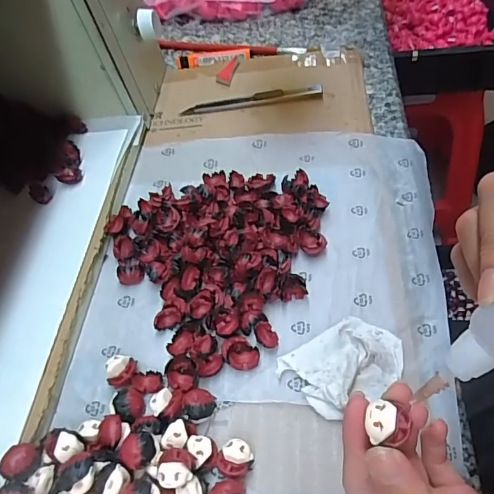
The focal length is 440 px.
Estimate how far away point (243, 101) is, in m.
0.416
